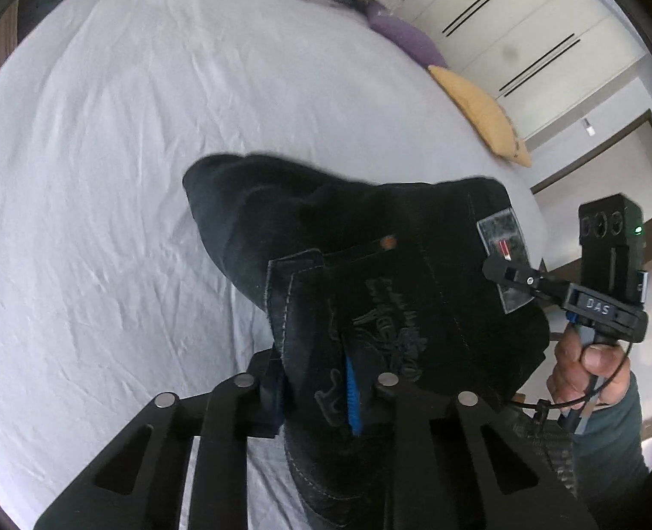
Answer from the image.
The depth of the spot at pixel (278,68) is 299 mm.
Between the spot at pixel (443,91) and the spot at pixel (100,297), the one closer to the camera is the spot at pixel (100,297).
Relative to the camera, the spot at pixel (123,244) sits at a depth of 146 mm.
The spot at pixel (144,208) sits 162 mm from the camera.
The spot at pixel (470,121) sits 718 mm from the camera.
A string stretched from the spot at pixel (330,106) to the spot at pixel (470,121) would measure 699 mm.
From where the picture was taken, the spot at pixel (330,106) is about 312 mm away.
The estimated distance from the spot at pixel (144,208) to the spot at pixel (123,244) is 33 mm.
